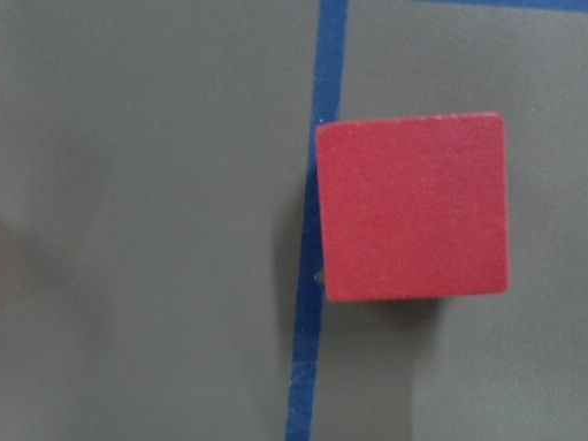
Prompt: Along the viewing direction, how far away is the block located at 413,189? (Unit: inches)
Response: 5.6

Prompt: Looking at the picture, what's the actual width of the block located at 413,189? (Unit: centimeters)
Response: 5.0

